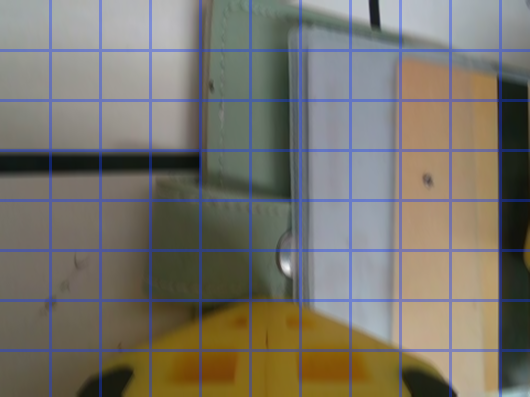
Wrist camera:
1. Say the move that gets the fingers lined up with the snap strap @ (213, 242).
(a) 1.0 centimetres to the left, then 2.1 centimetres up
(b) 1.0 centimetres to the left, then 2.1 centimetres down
a
